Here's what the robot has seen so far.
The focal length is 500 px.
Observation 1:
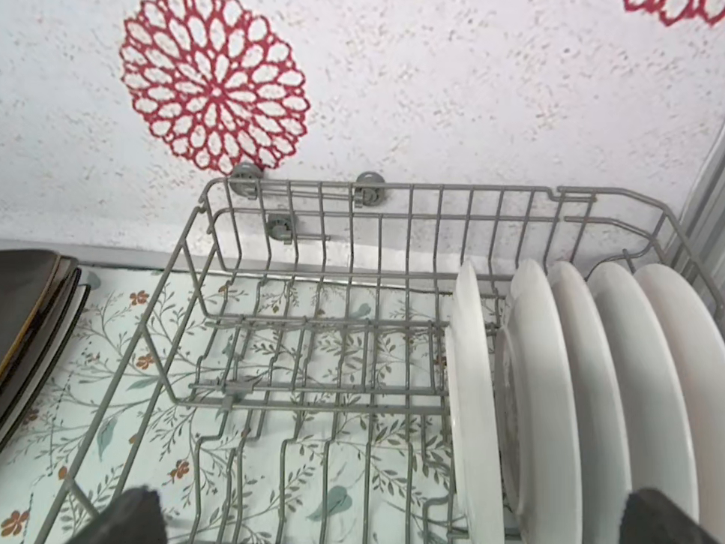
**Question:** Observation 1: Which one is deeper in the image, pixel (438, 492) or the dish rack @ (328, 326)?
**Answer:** The dish rack @ (328, 326) is deeper.

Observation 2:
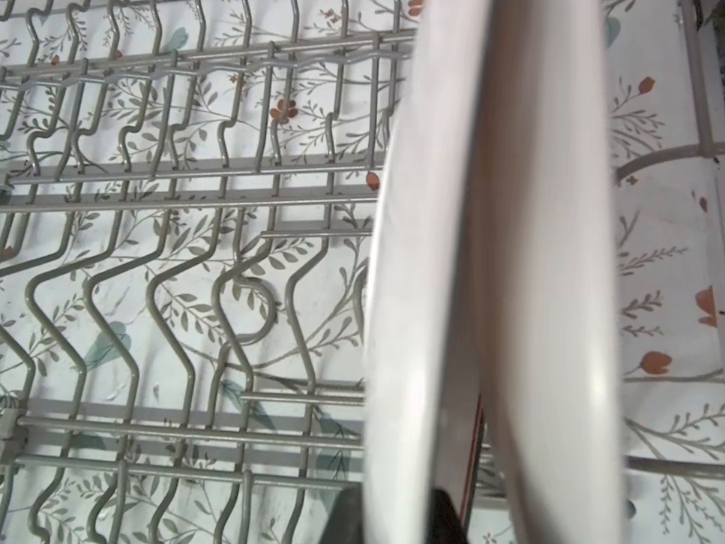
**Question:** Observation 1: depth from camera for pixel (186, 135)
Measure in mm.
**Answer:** Roughly 492 millimetres.

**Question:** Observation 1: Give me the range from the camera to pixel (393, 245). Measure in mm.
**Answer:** Estimated at 527 millimetres.

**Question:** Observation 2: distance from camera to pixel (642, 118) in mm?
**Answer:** Roughly 218 millimetres.

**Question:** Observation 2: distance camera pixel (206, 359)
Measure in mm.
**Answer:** I'd say 241 millimetres.

